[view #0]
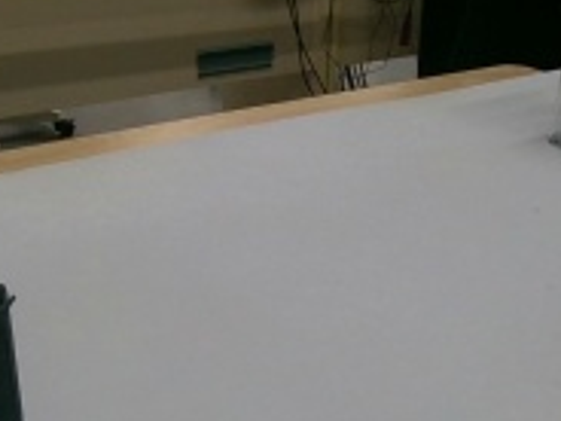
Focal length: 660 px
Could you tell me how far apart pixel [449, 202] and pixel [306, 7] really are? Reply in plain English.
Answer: approx 140.9cm
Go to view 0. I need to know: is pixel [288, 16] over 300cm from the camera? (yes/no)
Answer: no
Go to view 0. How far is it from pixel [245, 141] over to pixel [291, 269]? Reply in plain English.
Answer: Roughly 18.0cm in a straight line.
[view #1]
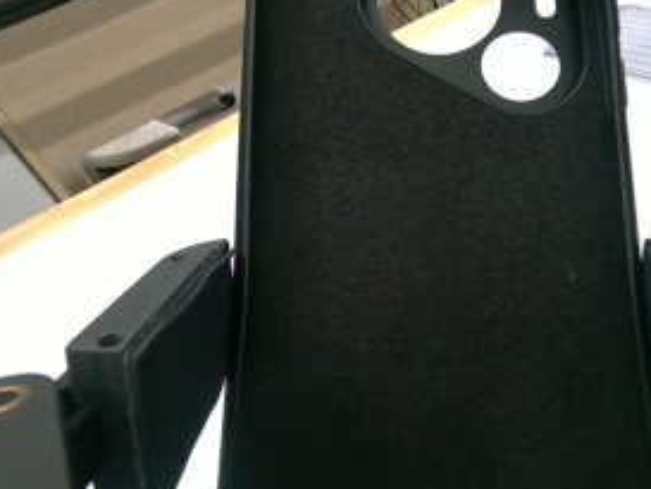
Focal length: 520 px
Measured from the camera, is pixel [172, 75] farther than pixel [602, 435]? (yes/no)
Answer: yes
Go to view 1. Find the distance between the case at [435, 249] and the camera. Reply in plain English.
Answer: Somewhere near 9.3cm.
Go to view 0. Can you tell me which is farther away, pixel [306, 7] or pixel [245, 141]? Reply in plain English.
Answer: I think pixel [306, 7].
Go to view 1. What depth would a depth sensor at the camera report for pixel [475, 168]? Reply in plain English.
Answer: That's 9.3cm.
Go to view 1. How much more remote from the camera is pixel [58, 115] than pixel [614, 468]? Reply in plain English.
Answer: About 124.4cm further away.
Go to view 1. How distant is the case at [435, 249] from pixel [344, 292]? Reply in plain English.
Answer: My estimate is 1.8cm.
